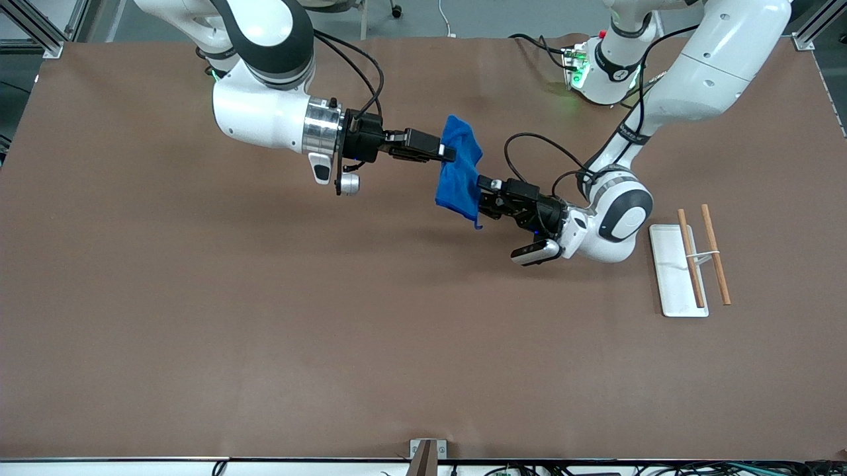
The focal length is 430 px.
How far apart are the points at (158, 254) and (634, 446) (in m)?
1.261
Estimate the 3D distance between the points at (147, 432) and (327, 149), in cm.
83.6
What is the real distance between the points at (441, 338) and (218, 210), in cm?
70.1
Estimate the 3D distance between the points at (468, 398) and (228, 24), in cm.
86.2
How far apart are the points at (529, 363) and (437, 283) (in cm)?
29.3
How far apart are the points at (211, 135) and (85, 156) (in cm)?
36.5
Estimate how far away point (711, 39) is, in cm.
63.0
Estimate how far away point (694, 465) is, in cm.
95.2
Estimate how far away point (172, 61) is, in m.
1.369
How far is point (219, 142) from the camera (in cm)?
125.7
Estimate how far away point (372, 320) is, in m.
1.075
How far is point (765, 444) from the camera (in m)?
0.953
